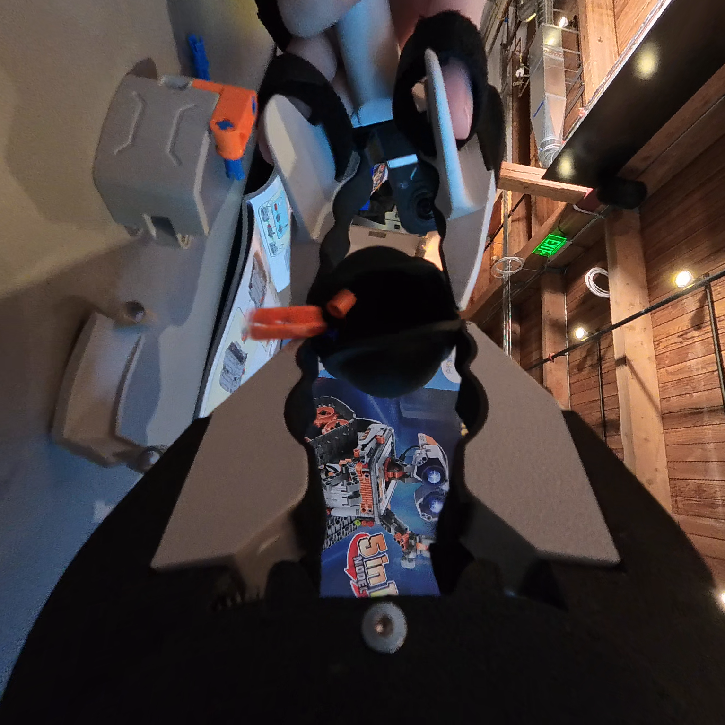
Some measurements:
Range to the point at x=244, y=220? 217 mm.
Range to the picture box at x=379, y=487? 363 mm.
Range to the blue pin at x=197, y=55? 138 mm.
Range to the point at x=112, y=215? 109 mm.
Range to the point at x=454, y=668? 46 mm.
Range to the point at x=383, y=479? 365 mm.
